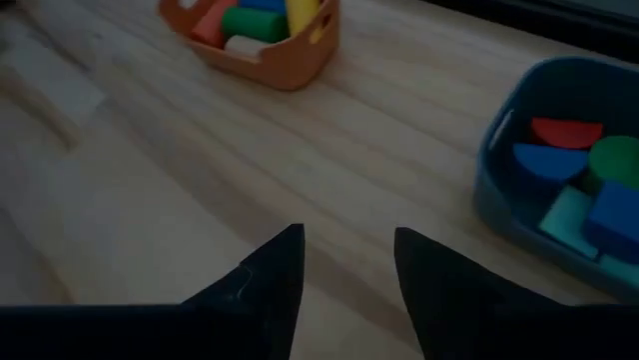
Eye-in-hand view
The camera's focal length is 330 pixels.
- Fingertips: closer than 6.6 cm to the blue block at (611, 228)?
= no
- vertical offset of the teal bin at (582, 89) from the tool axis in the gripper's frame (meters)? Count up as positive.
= 0.04
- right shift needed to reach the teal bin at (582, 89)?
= yes
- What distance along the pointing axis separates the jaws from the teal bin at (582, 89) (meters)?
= 0.10
